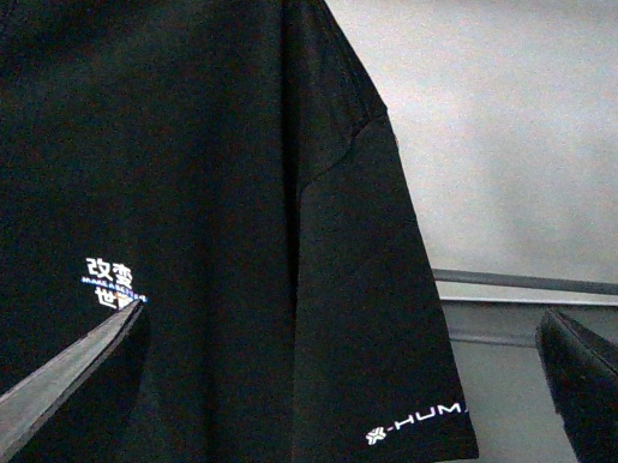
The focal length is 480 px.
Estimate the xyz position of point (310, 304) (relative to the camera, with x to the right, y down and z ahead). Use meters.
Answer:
(0.001, 0.041, 0.268)

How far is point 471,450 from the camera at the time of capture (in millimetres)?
282

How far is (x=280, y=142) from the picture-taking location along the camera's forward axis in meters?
0.247

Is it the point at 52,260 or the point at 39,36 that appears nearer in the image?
the point at 39,36

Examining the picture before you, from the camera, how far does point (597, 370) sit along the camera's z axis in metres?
0.084

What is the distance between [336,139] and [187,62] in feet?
0.266

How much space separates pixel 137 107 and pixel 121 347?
0.606 ft

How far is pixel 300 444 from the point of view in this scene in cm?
29.7

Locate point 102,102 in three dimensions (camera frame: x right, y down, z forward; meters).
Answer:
(-0.105, -0.066, 0.240)

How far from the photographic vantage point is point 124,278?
0.303 metres

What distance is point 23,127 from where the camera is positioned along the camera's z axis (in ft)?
0.816

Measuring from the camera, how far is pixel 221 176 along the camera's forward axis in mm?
260

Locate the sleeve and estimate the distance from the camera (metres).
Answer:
(417,422), 0.285 metres

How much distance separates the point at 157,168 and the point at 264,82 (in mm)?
75

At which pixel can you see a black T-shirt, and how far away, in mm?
[154, 152], 251 mm

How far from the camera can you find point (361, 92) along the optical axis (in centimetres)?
23.1

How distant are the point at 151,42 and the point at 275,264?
137 mm
